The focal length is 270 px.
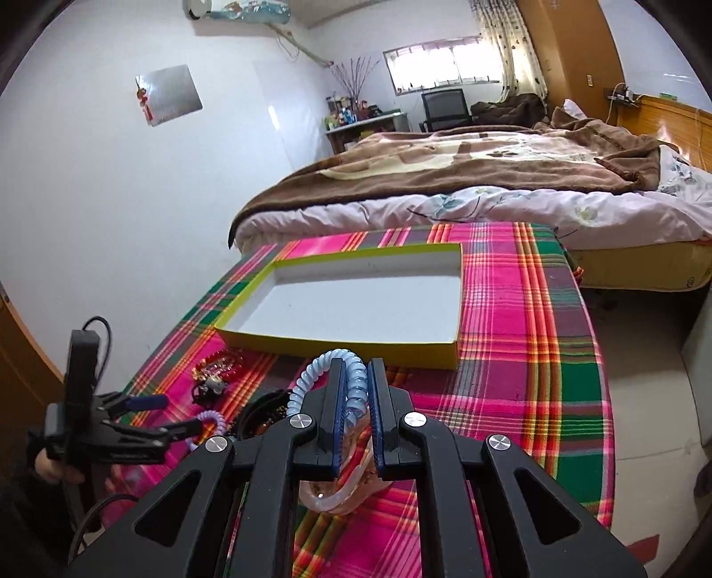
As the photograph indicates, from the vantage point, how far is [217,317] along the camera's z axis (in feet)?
1.305

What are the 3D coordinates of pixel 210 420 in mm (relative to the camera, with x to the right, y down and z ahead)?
(-148, 126, 235)

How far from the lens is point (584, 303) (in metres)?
0.204

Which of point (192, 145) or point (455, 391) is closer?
point (455, 391)

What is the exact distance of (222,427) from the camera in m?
0.216

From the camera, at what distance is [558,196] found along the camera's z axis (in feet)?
1.634

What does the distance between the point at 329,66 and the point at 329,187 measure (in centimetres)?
249.5

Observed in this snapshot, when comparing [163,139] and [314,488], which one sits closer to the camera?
[314,488]

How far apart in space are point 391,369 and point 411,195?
0.592 m

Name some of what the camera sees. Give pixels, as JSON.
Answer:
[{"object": "pale blue spiral hair tie", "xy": [312, 378]}]

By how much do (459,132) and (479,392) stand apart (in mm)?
1885

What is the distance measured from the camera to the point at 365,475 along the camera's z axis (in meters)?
0.135

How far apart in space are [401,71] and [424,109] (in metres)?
0.503

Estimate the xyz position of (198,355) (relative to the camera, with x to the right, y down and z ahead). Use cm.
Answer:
(-21.5, 7.8, 33.2)

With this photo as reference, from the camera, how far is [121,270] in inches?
39.19

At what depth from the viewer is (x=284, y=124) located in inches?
74.86

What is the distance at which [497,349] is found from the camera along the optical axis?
0.209 m

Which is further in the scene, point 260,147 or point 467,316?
point 260,147
